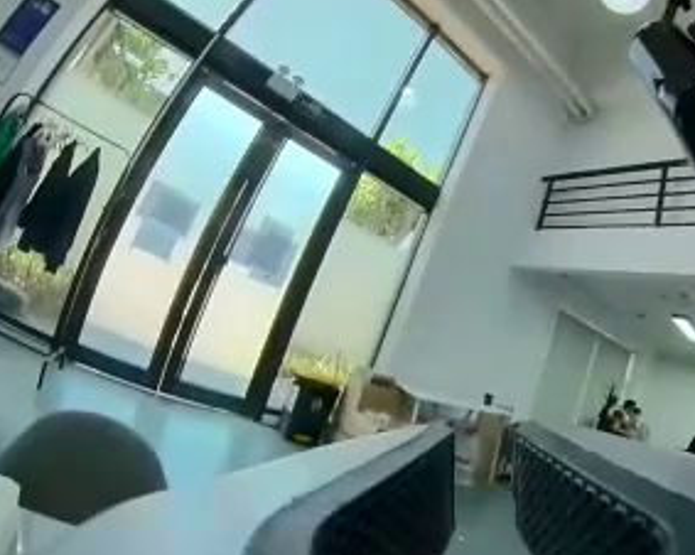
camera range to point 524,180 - 4.16 m.
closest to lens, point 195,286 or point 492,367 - Point 195,286.
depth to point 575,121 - 4.29 m.
